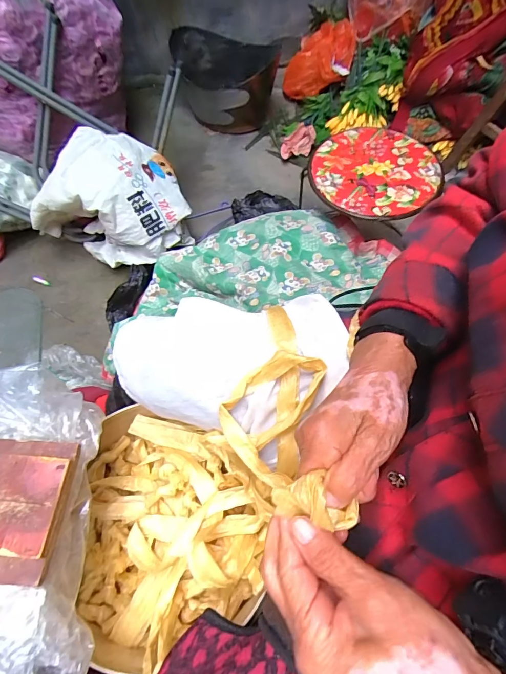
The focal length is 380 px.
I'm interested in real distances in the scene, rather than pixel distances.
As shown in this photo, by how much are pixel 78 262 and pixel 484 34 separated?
4.305 feet

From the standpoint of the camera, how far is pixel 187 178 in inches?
47.48

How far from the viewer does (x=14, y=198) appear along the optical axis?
1.024 m

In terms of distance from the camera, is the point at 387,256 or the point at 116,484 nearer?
the point at 116,484

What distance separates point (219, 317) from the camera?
448mm

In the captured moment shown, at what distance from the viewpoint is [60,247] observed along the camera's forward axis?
3.565 ft

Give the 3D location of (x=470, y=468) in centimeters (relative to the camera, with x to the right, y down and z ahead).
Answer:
(14.8, 8.9, 25.8)

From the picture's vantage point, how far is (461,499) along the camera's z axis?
0.253 m

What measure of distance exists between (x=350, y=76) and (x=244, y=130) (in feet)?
1.329

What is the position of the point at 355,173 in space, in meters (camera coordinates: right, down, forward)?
(0.224, -0.360, 0.832)

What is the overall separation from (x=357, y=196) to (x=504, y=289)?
2.122 feet

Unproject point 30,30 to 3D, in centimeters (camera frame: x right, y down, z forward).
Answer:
(-52.4, -72.3, 89.4)

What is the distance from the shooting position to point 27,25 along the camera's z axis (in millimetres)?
884

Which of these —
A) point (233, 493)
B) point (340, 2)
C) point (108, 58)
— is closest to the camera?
point (233, 493)

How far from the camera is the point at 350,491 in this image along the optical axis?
225 millimetres

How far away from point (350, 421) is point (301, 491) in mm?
52

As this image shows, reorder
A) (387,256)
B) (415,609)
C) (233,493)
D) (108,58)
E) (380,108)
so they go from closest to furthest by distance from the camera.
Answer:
(415,609) → (233,493) → (387,256) → (108,58) → (380,108)

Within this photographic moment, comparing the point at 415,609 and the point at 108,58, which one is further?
the point at 108,58

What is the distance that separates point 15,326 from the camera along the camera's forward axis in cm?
94.6

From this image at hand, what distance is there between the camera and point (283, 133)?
1.353m

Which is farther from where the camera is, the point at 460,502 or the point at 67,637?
the point at 67,637

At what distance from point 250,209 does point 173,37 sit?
751mm

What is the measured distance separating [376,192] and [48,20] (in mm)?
873
